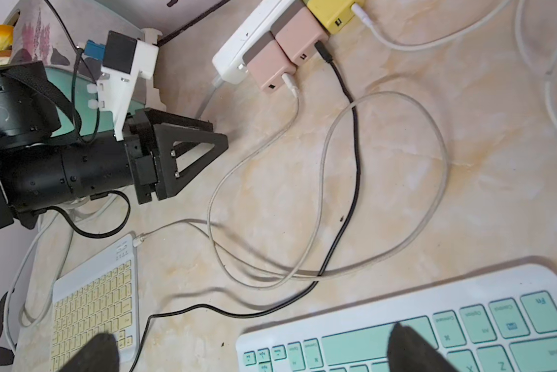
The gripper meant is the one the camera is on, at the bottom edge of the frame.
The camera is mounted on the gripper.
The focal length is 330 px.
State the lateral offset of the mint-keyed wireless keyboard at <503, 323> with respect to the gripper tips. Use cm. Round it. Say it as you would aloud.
right by fifteen centimetres
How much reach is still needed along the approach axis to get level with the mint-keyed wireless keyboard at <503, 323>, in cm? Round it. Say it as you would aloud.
eight centimetres
